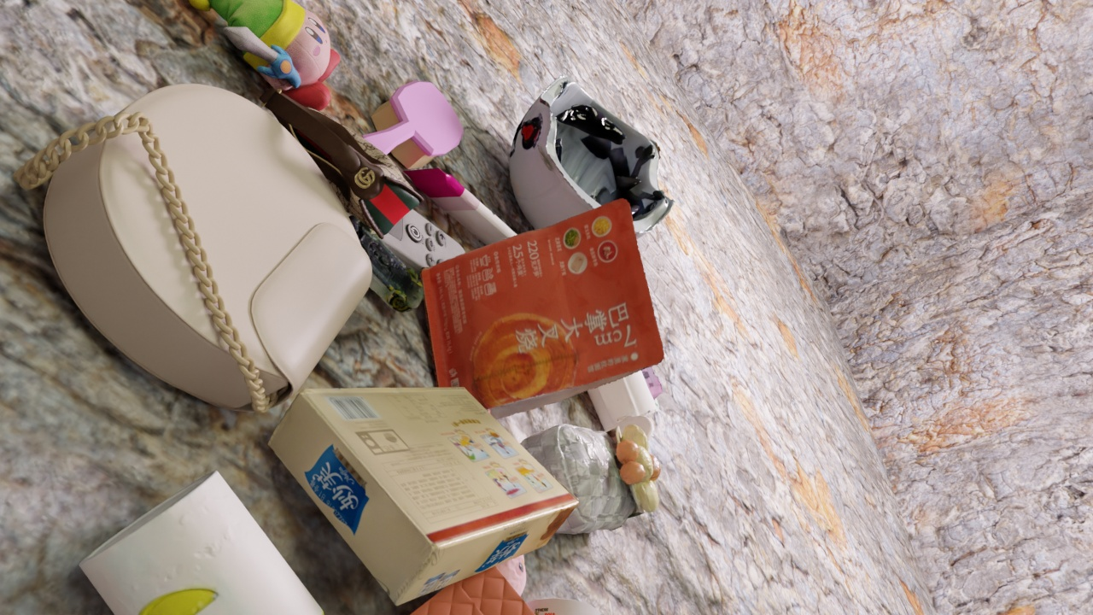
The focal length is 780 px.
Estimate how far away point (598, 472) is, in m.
0.755
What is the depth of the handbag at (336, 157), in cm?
68.0
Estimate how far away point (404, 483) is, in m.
0.575
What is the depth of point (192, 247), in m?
0.498
